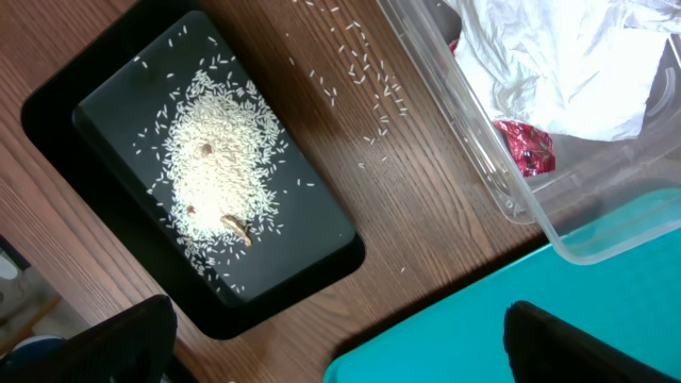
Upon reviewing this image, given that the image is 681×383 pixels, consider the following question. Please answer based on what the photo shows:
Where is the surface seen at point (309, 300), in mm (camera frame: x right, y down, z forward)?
(-35, 114, 364)

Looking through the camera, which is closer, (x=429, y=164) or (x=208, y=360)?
(x=429, y=164)

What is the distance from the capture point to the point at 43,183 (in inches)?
13.30

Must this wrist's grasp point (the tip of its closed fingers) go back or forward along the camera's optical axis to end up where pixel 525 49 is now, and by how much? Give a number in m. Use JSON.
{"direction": "forward", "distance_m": 0.132}

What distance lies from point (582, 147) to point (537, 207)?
12.6 cm

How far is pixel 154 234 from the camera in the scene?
1.123 ft

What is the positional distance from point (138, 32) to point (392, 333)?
1.204ft

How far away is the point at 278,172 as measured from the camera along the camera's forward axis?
12.66 inches

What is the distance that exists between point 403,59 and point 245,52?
0.441 feet

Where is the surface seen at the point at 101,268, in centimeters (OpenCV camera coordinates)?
(-25.6, 8.1, 36.4)

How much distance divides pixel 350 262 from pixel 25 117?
304mm

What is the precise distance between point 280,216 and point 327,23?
0.176 metres

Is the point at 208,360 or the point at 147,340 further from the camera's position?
the point at 208,360

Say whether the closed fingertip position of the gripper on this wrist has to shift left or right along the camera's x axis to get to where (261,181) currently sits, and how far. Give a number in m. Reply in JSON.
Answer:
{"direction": "left", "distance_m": 0.075}

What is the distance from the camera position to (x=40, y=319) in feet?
4.358

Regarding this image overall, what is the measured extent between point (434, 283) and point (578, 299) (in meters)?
0.146

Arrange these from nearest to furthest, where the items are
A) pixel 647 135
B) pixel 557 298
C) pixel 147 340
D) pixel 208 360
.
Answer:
pixel 147 340 → pixel 647 135 → pixel 557 298 → pixel 208 360

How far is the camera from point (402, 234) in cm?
33.7

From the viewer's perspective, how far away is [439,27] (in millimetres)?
271

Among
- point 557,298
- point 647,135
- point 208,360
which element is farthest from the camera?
point 208,360

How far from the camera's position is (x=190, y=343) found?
38.7 centimetres

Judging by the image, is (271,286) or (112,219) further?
(271,286)

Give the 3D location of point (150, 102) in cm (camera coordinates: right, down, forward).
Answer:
(-17.2, -8.1, 30.8)

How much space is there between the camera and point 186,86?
30.2 cm

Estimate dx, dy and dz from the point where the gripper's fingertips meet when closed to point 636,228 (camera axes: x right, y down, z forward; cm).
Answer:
(19.2, -1.1, 12.7)

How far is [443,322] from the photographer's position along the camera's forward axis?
0.362 metres

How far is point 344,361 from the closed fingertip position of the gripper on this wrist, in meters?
0.326
